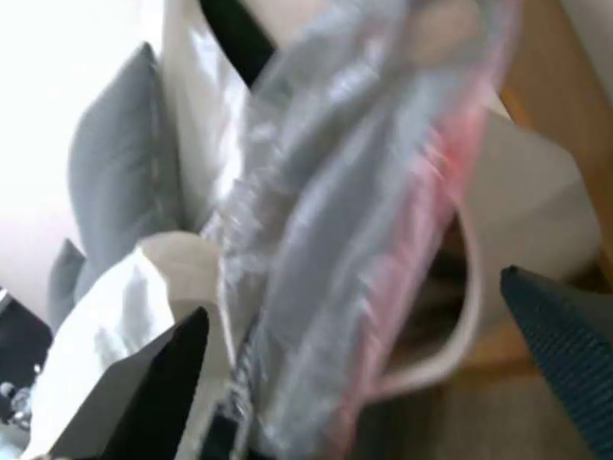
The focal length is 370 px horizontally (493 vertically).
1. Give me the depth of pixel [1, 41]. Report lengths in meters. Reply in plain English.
In camera coordinates, pixel [1, 41] has a depth of 1.227 m.
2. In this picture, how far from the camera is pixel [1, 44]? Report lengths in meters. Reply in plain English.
The image puts pixel [1, 44] at a depth of 1.237 m.
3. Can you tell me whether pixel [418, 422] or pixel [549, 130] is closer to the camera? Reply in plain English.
The nearer to the camera, of pixel [418, 422] and pixel [549, 130], is pixel [549, 130].
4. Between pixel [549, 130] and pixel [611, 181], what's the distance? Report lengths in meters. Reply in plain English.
The vector from pixel [549, 130] to pixel [611, 181] has a length of 0.201 m.
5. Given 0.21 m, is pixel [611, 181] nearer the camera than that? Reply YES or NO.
NO
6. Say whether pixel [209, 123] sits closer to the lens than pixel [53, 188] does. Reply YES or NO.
YES
